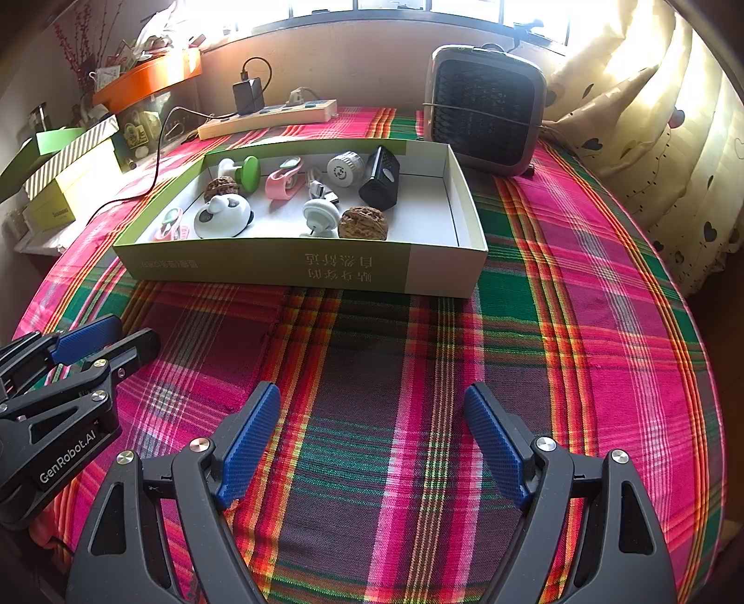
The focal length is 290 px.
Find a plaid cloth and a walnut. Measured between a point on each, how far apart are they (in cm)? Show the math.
Plaid cloth: pixel (581, 325), depth ≈ 14.0 cm
Walnut: pixel (363, 224), depth ≈ 15.7 cm
Difference in the image plane ≈ 14.5 cm
Depth difference = 15.7 − 14.0 = 1.7 cm
Total distance = √(difference in the image plane² + depth difference²) = √(14.5² + 1.7²) = 14.6 cm
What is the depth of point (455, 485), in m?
0.096
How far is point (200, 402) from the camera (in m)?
0.116
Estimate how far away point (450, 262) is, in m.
0.128
